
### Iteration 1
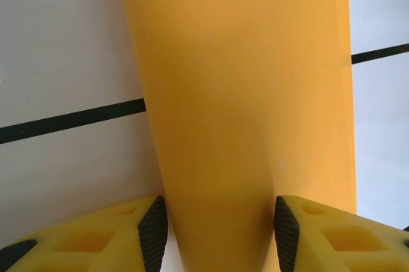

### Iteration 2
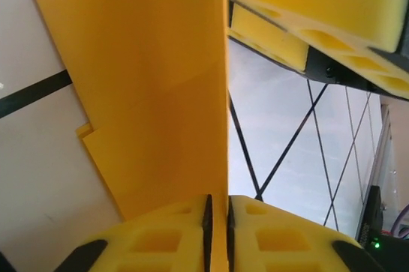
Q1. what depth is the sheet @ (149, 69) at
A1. About 92mm.

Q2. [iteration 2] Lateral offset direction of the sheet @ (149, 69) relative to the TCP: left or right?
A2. left

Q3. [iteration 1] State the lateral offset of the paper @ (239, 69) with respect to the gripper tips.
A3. 6mm right or so.

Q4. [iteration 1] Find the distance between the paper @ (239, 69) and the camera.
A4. It's roughly 92mm from the lens.

